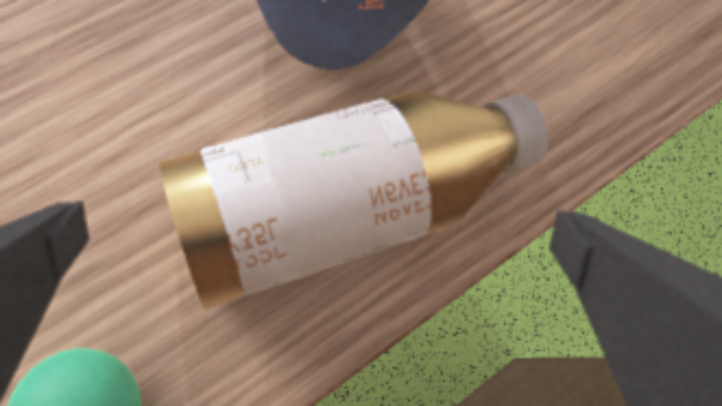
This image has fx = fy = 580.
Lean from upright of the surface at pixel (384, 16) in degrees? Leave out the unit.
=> 6
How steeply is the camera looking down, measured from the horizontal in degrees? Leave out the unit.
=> 72
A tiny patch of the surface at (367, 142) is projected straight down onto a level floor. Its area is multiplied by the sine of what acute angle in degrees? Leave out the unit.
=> 78
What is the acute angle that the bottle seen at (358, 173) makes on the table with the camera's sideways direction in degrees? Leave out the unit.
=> 20
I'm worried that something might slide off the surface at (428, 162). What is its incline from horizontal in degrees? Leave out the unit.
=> 16
